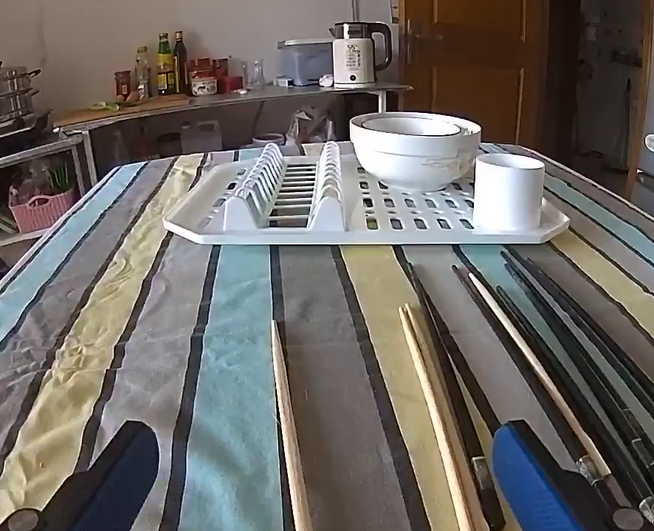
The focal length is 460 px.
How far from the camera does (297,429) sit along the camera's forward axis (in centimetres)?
21.1

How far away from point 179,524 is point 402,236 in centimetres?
28.5

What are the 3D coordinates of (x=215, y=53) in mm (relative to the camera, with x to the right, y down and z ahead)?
(-444, -856, 1647)

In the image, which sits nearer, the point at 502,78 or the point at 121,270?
the point at 121,270

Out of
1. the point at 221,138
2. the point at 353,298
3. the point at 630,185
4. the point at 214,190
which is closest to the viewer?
the point at 353,298

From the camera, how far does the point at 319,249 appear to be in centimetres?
39.3

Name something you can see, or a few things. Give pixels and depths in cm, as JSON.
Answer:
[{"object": "table", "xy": [126, 373], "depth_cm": 24.7}, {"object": "white drying rack", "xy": [370, 210], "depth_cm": 45.7}, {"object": "white cup", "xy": [509, 193], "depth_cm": 38.6}, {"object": "single pale wooden chopstick", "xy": [300, 477], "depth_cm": 18.1}]

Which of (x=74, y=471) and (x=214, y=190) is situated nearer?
(x=74, y=471)

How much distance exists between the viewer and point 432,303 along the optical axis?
1.020ft

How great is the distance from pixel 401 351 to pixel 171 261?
0.220 meters

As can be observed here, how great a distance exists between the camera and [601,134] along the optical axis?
130.32 inches

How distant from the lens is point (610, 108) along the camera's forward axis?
10.669 feet

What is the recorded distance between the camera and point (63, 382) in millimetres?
236

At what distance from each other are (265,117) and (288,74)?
0.215 metres

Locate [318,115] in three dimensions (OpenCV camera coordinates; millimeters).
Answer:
(-34, -610, 1780)

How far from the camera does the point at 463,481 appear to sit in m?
0.173

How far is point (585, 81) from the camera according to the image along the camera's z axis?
3.068m

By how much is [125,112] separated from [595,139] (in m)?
3.618
